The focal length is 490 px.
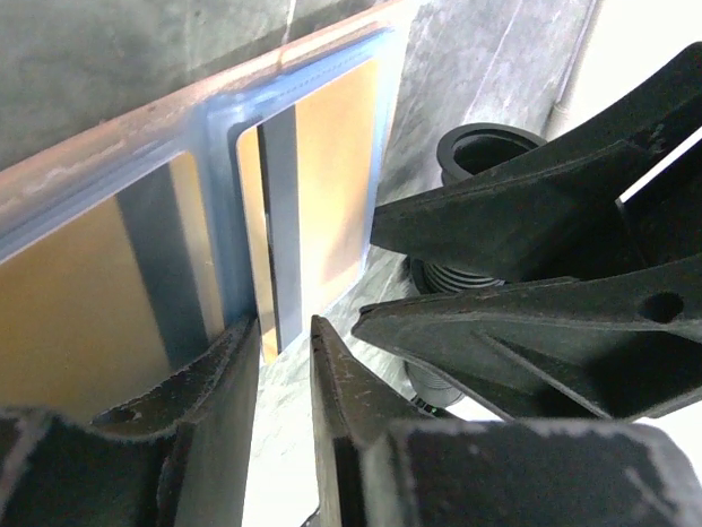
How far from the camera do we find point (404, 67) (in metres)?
0.180

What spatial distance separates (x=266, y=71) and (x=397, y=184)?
0.116 meters

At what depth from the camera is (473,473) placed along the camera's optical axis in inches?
1.27

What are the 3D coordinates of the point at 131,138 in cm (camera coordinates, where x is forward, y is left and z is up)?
(8.8, 4.1, 2.3)

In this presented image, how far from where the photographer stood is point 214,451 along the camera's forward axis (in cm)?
7.9

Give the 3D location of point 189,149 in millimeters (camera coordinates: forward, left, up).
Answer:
(98, 33, 23)

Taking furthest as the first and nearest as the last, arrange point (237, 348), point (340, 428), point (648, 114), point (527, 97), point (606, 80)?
point (606, 80) → point (527, 97) → point (648, 114) → point (237, 348) → point (340, 428)

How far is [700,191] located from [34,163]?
176mm

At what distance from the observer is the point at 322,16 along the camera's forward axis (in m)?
0.127

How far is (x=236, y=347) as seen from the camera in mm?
111

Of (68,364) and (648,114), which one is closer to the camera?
(68,364)

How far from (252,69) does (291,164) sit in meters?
0.024

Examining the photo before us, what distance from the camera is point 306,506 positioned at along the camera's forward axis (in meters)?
0.324

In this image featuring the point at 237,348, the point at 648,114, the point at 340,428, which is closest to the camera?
the point at 340,428

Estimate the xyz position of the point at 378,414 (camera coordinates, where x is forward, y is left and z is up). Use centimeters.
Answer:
(7.6, -0.4, -2.3)

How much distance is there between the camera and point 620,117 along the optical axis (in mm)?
164

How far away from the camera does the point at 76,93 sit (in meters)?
0.078

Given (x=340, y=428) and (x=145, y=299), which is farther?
(x=145, y=299)

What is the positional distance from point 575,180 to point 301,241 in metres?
0.093

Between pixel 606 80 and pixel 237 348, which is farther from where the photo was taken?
pixel 606 80

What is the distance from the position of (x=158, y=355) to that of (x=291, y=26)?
8.5 centimetres

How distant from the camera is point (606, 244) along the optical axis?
180 millimetres

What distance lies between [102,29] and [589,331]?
14.2 cm
